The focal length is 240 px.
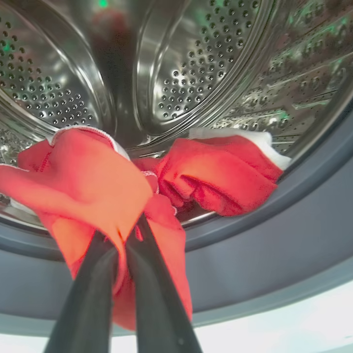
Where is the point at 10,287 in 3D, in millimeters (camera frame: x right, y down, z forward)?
(-123, 83, 152)

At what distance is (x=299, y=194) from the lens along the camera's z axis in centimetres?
15.5

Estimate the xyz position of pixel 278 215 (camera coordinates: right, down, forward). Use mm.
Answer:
(61, 24, 161)

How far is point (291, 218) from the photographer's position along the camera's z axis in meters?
0.155

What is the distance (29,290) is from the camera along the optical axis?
0.156 meters

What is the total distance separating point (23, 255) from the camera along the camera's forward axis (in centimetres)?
17.4

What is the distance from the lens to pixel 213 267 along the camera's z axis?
0.168 metres

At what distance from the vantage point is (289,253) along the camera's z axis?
14.8 cm

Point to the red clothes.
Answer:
(83, 181)

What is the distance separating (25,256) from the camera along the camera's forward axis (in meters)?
0.174

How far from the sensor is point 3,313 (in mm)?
139
